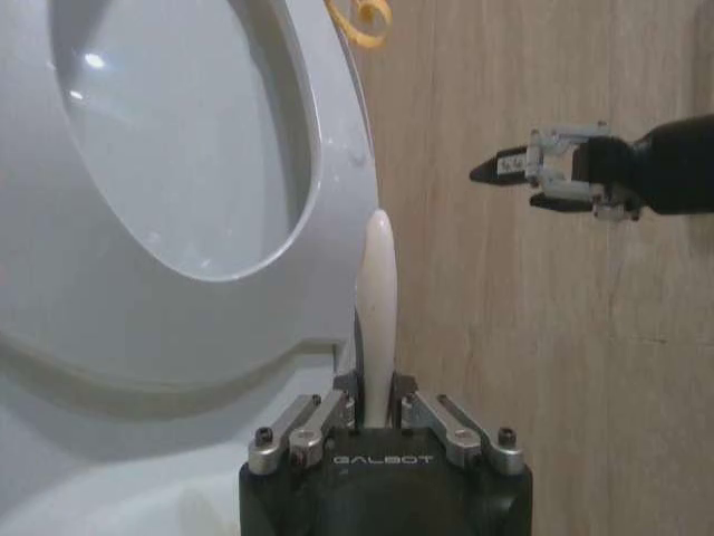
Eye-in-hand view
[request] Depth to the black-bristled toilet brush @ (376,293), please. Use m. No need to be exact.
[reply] 0.18 m.
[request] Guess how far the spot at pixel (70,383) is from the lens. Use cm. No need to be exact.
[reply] Estimated at 23 cm.
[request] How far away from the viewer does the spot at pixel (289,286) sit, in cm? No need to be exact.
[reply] The camera is 32 cm from the spot at pixel (289,286).
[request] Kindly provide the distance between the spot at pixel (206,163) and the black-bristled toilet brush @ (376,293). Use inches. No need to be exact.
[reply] Best guess: 10 in.
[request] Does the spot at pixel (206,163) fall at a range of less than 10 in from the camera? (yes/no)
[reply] No.
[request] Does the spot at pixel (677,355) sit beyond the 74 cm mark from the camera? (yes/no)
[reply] No.
